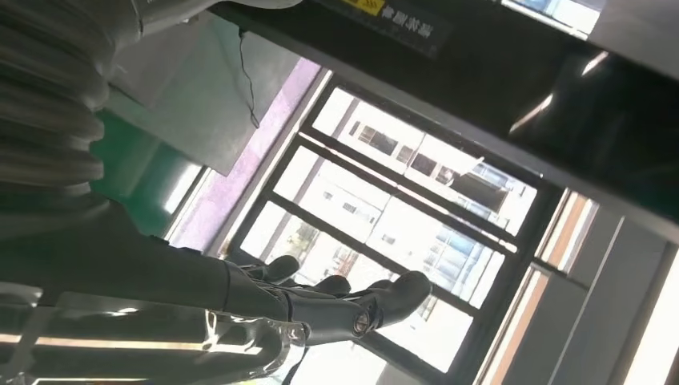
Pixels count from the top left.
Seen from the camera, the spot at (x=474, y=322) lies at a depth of 8 feet.
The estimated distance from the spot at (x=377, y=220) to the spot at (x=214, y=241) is 4 feet.
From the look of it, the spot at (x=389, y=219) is 9 feet from the camera.
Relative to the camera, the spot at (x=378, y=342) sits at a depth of 8 feet.
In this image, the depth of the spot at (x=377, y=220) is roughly 9 feet.
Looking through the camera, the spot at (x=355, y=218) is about 9 feet away.
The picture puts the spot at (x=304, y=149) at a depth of 10 feet.
